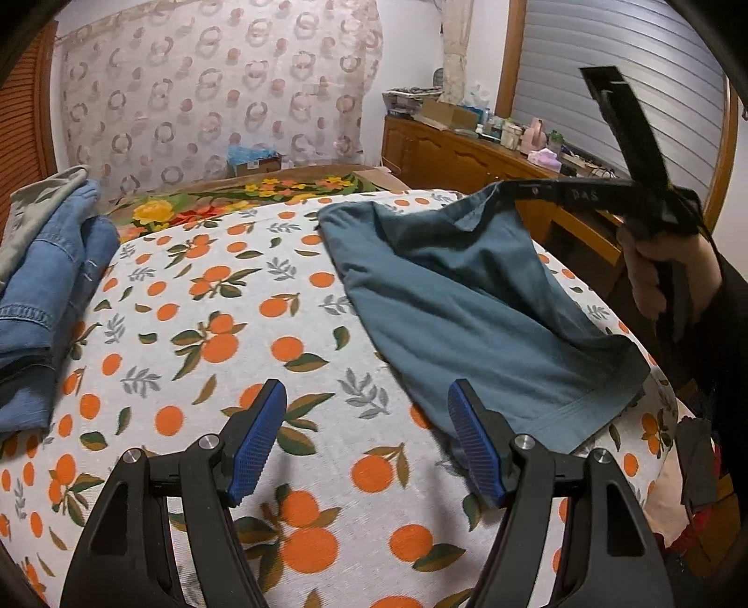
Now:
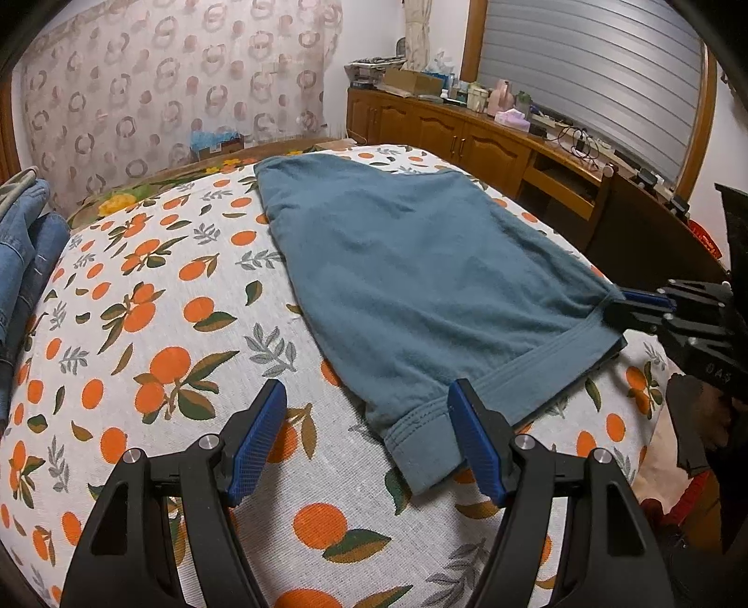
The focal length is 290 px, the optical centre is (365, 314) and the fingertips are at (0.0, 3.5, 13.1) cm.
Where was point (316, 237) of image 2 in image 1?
[389, 287]
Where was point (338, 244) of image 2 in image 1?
[408, 295]
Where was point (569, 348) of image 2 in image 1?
[599, 400]
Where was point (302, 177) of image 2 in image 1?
[371, 222]
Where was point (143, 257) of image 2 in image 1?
[214, 284]
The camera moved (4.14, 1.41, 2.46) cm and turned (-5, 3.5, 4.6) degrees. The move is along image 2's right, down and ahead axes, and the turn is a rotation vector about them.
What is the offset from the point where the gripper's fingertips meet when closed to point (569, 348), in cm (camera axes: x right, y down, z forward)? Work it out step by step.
In image 1: (599, 400)
Lens distortion: too large to triangulate
Estimated depth ~ 14.8 cm
Right of the camera ~ 12.8 cm
Down from the camera ~ 2.1 cm
Offset = (right, down, depth) - fingertips = (12.8, 2.1, 14.8) - (0.0, 3.5, 13.1) = (12.8, -1.4, 1.7) cm
Between the fingers? no
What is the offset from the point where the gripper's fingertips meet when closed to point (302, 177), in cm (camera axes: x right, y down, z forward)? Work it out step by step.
In image 1: (371, 222)
Lens distortion: too large to triangulate
Estimated depth ~ 25.4 cm
Right of the camera ~ -6.1 cm
Down from the camera ~ -13.3 cm
Offset = (right, down, depth) - fingertips = (-6.1, -13.3, 25.4) - (0.0, 3.5, 13.1) = (-6.1, -16.8, 12.3) cm
Between the fingers? no
